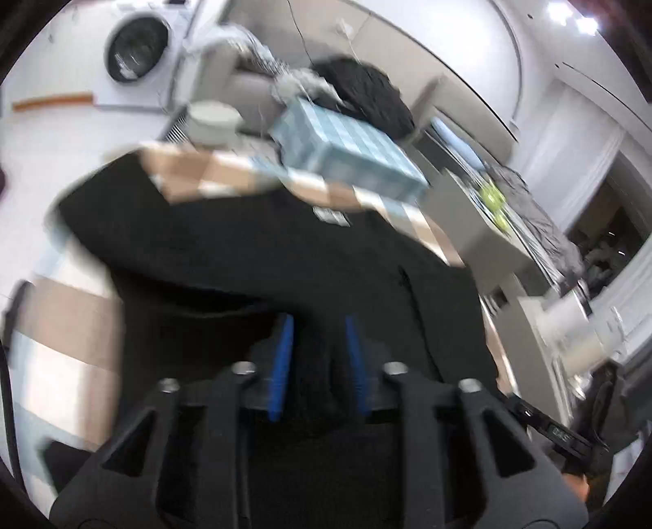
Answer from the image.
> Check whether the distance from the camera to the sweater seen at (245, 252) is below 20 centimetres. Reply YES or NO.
NO
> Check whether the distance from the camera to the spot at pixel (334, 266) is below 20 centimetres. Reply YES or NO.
NO
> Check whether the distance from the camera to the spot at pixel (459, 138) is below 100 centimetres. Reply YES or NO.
NO
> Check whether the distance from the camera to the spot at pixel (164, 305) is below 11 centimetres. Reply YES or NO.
NO
